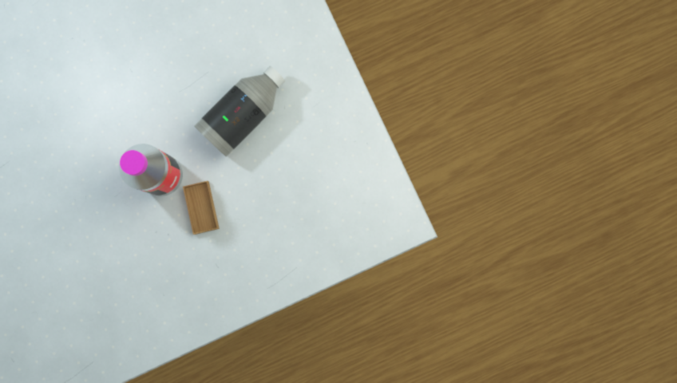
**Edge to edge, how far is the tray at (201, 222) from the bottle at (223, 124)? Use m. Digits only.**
0.04

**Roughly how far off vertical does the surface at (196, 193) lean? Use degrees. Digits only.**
90

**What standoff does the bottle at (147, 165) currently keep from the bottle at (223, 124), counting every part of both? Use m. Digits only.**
0.05

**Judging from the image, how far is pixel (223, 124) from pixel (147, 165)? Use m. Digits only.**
0.12

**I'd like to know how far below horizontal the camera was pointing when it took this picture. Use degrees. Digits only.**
85

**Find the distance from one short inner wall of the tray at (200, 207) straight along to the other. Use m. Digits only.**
0.07

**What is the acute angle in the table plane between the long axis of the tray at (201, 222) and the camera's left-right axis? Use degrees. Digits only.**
77

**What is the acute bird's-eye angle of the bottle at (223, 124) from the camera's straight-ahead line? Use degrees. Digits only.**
45

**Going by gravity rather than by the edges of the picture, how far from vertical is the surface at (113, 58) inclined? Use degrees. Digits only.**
90

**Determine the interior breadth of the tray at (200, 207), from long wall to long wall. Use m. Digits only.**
0.03

